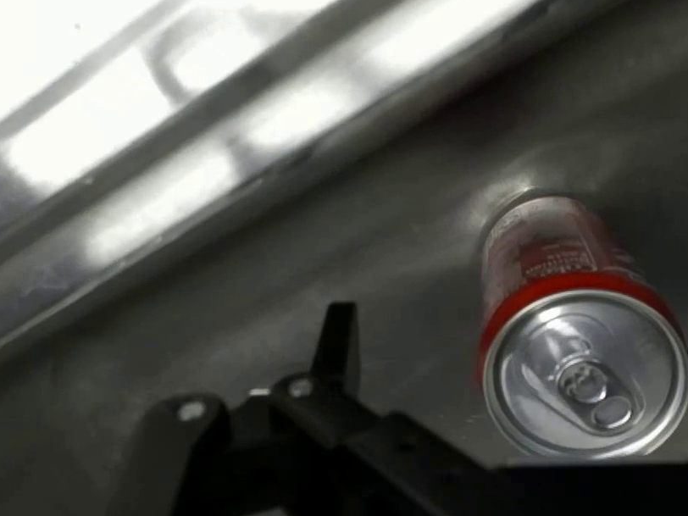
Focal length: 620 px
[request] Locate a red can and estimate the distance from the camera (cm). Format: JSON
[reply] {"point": [580, 328], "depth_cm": 14.4}
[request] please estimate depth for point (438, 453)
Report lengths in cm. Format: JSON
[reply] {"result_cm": 9.0}
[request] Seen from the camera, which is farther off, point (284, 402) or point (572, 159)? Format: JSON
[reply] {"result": "point (572, 159)"}
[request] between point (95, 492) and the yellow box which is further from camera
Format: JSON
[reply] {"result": null}
